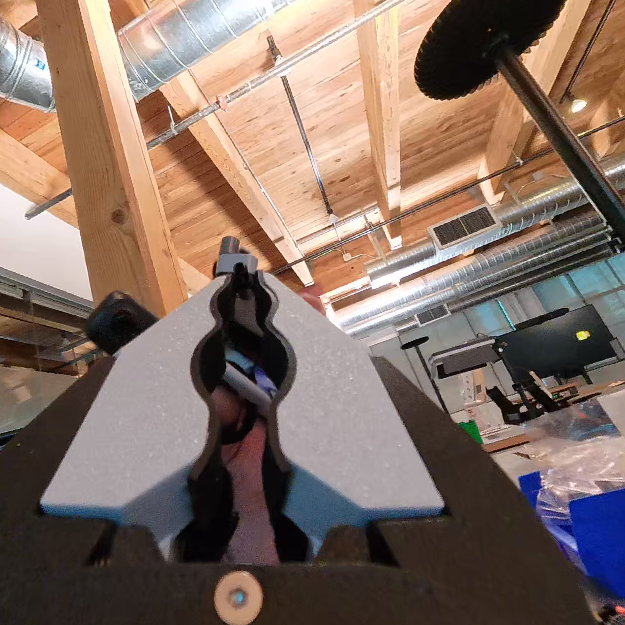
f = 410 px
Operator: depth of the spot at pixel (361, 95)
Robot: The camera is 136.5 in from the spot at pixel (361, 95).
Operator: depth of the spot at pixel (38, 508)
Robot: The camera is 2.2 in from the spot at pixel (38, 508).
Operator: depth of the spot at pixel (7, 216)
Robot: The camera is 93.0 in from the spot at pixel (7, 216).
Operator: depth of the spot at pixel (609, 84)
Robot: The camera is 190.3 in from the spot at pixel (609, 84).
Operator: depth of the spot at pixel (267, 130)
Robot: The camera is 133.3 in from the spot at pixel (267, 130).
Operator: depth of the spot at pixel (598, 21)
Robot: The camera is 151.0 in from the spot at pixel (598, 21).
